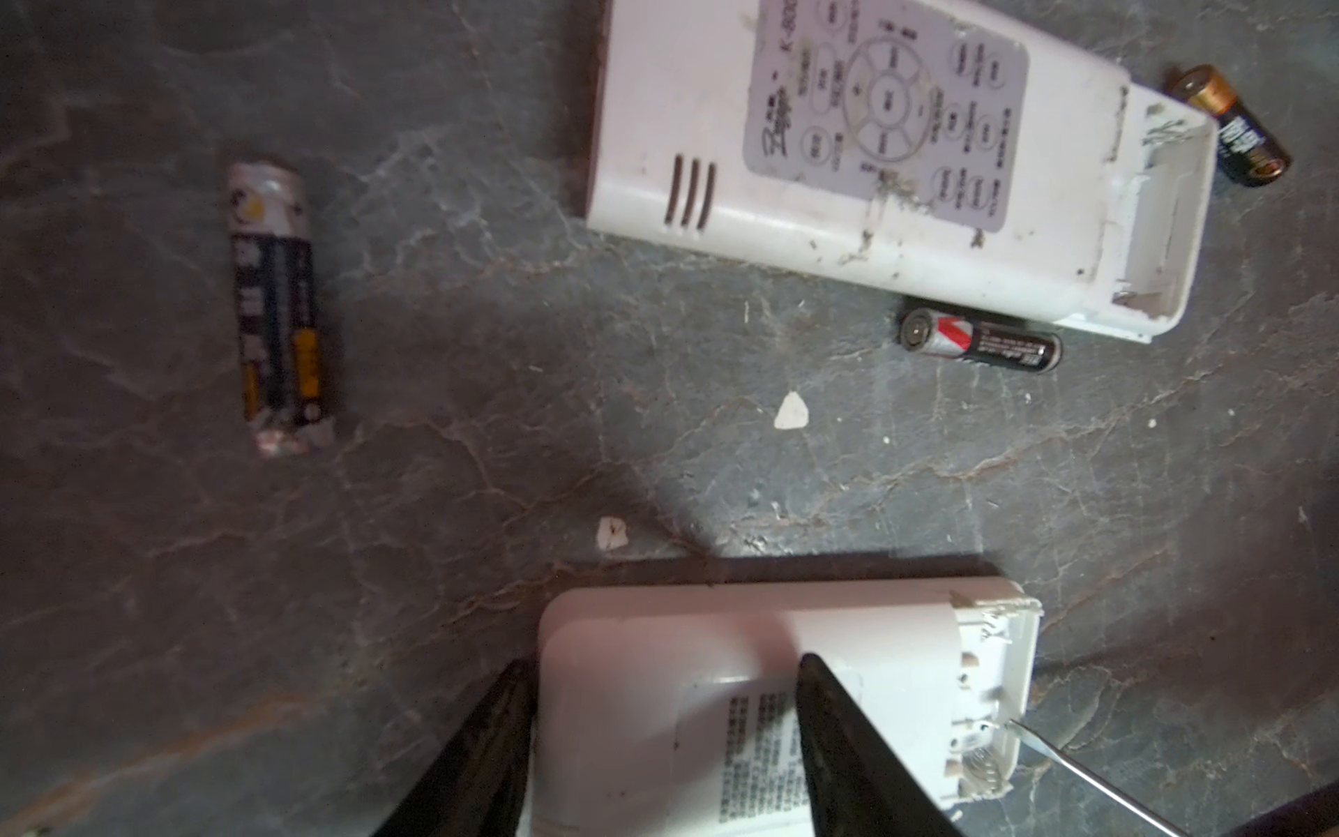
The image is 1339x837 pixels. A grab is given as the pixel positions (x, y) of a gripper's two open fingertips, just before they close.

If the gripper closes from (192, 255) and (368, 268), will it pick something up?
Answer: Yes

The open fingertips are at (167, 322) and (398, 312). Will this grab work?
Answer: Yes

